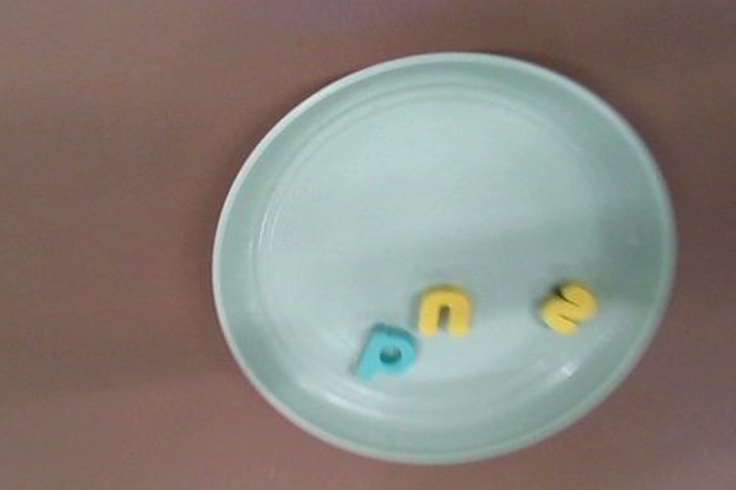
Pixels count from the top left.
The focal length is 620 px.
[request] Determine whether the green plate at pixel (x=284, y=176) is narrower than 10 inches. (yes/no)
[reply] Yes.
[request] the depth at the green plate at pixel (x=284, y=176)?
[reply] Approx. 257 millimetres.
